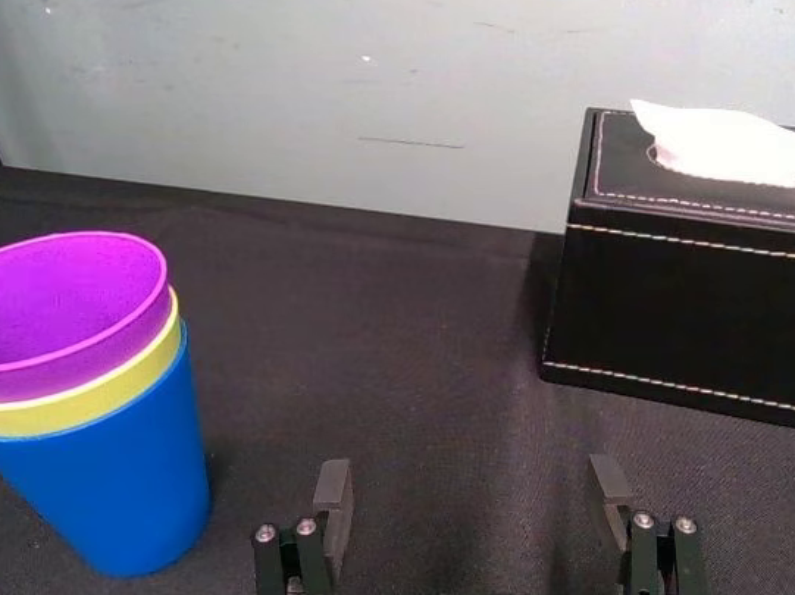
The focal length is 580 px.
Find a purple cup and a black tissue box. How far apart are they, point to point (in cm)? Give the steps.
Purple cup: at (56, 301), depth ≈ 18.2 cm
Black tissue box: at (728, 313), depth ≈ 23.4 cm
Offset across the image ≈ 23.9 cm
Depth offset = 23.4 - 18.2 = 5.2 cm
Distance = √(offset across the image² + depth offset²) = √(23.9² + 5.2²) = 24.5 cm
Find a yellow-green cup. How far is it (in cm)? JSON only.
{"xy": [66, 401], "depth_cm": 13.9}
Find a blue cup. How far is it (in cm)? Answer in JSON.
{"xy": [96, 476], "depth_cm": 15.6}
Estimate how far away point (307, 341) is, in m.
0.302
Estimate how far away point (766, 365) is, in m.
0.243
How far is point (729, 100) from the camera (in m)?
0.555
